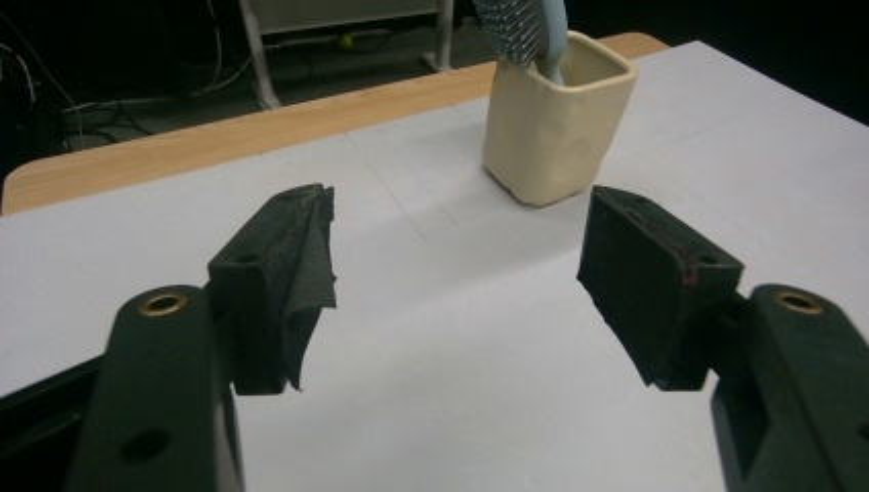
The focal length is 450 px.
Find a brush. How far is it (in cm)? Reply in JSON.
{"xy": [523, 23], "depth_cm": 27.4}
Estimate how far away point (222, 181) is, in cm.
36.6
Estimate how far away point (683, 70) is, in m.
0.56
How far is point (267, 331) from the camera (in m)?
0.08
